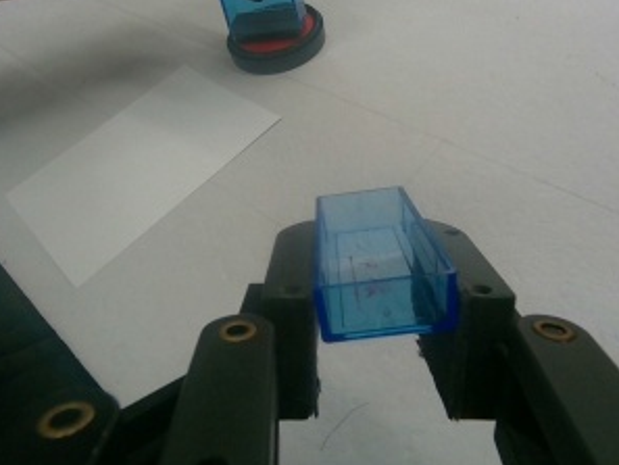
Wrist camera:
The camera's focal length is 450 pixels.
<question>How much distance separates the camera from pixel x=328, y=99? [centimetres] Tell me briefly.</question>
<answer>That's 27.9 cm.</answer>
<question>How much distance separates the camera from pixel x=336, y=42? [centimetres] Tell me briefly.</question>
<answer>That's 31.1 cm.</answer>
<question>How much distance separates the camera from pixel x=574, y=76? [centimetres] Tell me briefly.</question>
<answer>That's 24.7 cm.</answer>
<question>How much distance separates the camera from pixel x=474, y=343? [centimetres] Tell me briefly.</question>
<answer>That's 7.5 cm.</answer>
